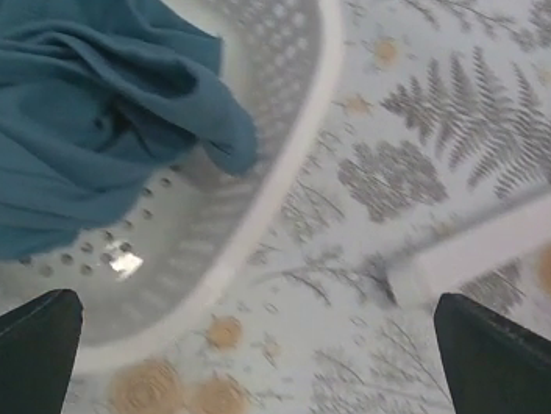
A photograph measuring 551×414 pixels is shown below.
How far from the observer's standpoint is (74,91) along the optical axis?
303 mm

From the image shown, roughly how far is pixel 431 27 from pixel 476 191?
11.5 cm

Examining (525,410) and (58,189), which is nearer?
(525,410)

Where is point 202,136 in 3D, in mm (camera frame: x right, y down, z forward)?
(-33, -31, 276)

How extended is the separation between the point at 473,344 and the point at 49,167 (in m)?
0.213

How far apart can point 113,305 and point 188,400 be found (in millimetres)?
69

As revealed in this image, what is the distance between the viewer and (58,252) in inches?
12.66

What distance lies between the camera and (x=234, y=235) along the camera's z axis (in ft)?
0.886

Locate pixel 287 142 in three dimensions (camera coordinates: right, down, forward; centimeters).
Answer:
(0.6, -2.9, 28.6)

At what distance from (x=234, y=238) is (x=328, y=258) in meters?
0.116

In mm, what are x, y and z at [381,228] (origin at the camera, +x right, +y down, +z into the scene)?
(67, 14, 386)

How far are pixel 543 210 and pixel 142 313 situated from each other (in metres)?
0.267

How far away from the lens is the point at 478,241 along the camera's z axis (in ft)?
1.256

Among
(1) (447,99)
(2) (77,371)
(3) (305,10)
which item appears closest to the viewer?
(2) (77,371)

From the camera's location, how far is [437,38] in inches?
16.61

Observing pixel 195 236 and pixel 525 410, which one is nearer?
pixel 525 410

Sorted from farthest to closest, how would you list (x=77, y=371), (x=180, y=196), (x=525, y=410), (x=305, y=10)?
1. (x=180, y=196)
2. (x=305, y=10)
3. (x=77, y=371)
4. (x=525, y=410)

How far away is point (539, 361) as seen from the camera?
0.324 ft

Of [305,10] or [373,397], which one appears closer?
[305,10]

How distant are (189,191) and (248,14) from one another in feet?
0.340

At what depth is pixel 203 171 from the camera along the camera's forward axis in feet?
1.127

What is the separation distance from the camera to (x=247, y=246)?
270mm

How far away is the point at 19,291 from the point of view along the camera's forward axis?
0.311 metres
